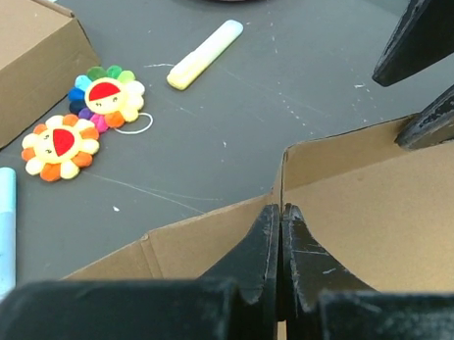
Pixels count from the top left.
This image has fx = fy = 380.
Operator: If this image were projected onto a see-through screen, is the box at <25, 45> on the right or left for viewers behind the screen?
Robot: right
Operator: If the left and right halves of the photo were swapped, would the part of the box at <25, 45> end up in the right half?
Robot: yes
